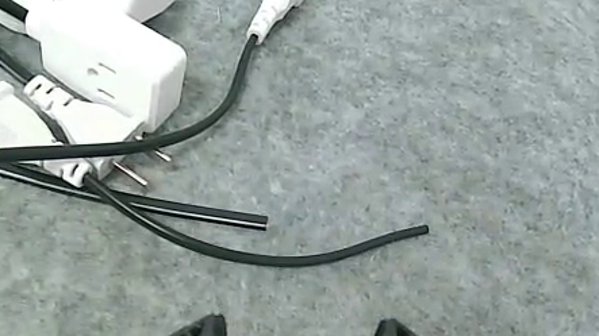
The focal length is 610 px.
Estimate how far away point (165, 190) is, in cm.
20.7
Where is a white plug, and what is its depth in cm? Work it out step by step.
Location: (106, 56)
Edges: (29, 15), (181, 97)
Span in the image = √((181 - 29)² + (97 - 15)²) = 173 px
Real span ≈ 5.9 cm
Depth = focal length × real span / span in the image = 610 × 5.9 / 173 = 20.8 cm
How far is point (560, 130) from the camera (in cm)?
25.7
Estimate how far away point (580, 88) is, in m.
0.273
